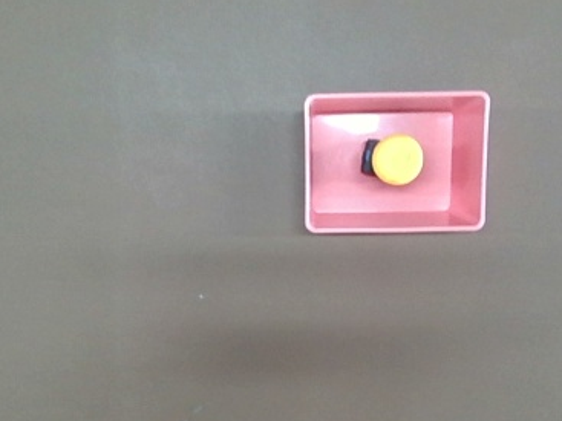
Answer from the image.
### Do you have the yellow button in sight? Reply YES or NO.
YES

